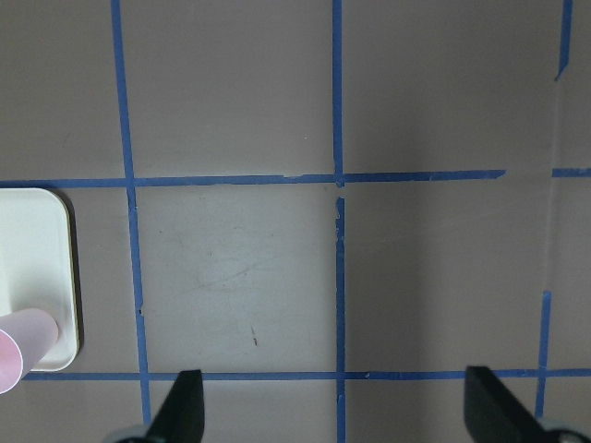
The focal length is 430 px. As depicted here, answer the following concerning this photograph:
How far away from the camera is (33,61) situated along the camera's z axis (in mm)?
473

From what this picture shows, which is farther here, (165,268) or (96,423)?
(96,423)

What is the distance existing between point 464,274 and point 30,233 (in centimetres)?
50.9

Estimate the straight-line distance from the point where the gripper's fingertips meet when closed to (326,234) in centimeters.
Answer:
33.8

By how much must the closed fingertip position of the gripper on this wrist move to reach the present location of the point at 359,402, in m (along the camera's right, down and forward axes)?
(0.063, 0.163, 0.365)

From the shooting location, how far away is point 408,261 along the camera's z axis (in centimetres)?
49.7

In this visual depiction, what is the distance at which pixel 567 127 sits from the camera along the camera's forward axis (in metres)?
0.470

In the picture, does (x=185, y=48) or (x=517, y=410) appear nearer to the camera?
(x=517, y=410)

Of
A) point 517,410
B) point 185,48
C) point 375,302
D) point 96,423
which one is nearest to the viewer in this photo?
point 517,410

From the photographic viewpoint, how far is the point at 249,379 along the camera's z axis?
0.525m

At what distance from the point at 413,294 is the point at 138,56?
41.1cm

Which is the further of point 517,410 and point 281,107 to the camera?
point 281,107

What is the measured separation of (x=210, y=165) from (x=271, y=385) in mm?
276

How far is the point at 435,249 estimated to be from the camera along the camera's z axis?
0.494 metres

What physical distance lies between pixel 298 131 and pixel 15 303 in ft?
1.301

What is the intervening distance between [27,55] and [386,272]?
0.472 m

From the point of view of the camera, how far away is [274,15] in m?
0.459

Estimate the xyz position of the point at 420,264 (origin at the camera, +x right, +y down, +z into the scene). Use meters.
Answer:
(0.142, 0.048, 0.497)

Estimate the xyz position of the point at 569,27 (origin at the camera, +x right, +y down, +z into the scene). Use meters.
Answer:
(0.289, -0.209, 0.454)

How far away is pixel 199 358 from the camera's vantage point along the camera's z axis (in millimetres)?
522

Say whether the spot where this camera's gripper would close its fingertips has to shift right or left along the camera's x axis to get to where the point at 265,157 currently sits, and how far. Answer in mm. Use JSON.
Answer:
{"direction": "left", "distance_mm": 49}

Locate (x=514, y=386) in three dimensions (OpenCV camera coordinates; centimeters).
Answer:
(26.2, 19.7, 51.7)

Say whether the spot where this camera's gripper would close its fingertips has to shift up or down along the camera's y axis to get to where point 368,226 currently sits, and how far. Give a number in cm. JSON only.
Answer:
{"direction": "up", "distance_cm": 5.4}

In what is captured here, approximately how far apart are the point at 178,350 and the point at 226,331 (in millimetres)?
64

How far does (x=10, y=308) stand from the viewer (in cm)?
51.5

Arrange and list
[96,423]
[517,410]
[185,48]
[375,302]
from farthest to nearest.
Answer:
[96,423], [375,302], [185,48], [517,410]

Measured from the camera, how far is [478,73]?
0.463 meters
